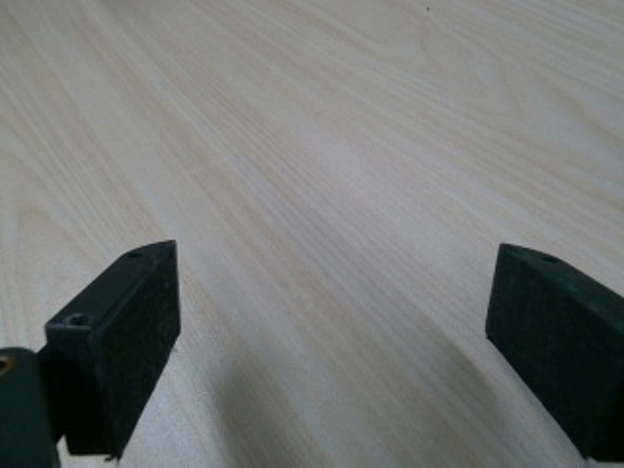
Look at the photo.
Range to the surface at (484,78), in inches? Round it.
7 in.
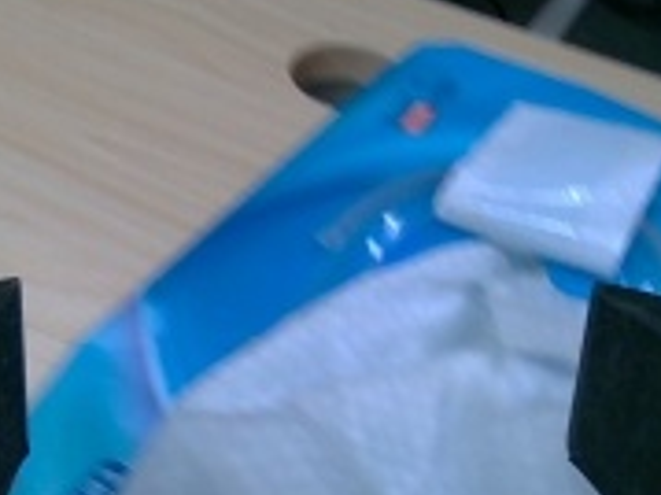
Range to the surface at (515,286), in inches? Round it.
7 in.
